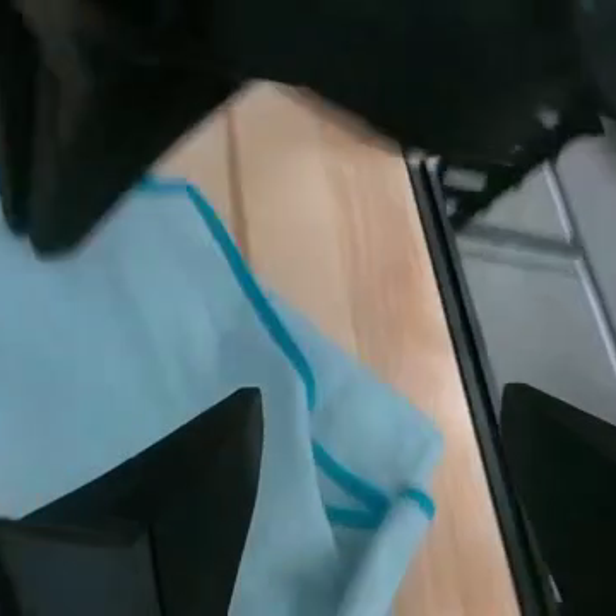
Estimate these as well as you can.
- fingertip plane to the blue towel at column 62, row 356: 0.06 m
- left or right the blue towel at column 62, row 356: Left
